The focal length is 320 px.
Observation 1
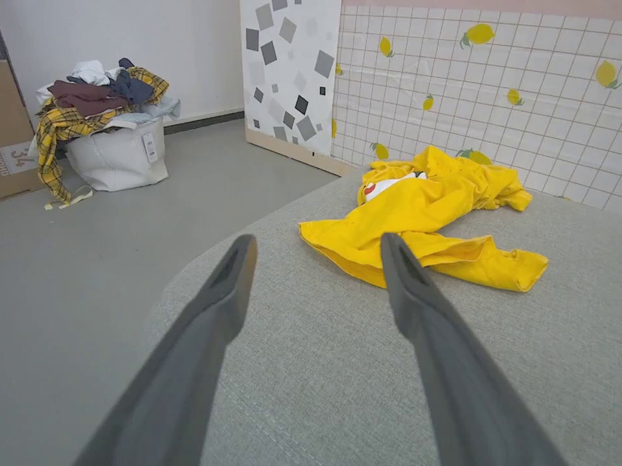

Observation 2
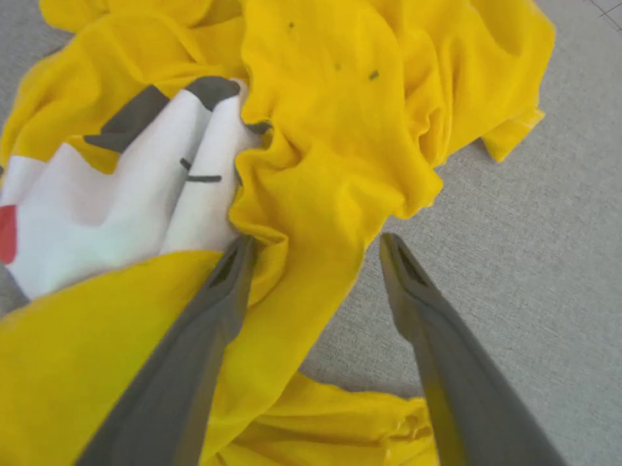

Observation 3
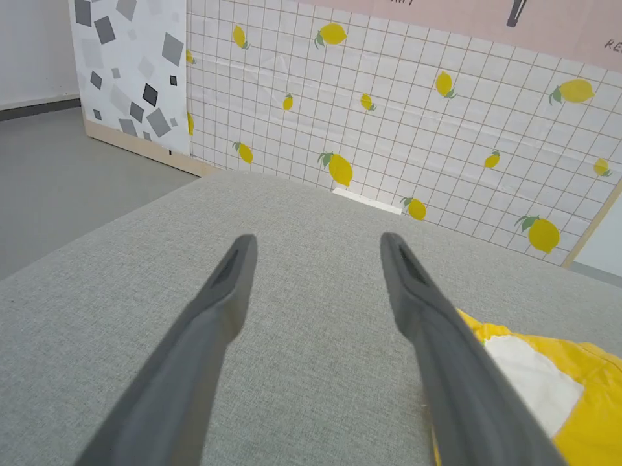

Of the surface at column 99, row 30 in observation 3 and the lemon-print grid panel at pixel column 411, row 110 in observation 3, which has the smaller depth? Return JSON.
{"answer": "lemon-print grid panel at pixel column 411, row 110 in observation 3"}
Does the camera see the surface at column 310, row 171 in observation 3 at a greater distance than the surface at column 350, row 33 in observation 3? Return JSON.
{"answer": true}
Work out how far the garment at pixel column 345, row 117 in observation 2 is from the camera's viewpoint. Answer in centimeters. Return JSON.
{"answer_cm": 11.1}
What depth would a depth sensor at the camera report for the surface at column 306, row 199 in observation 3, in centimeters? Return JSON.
{"answer_cm": 44.0}
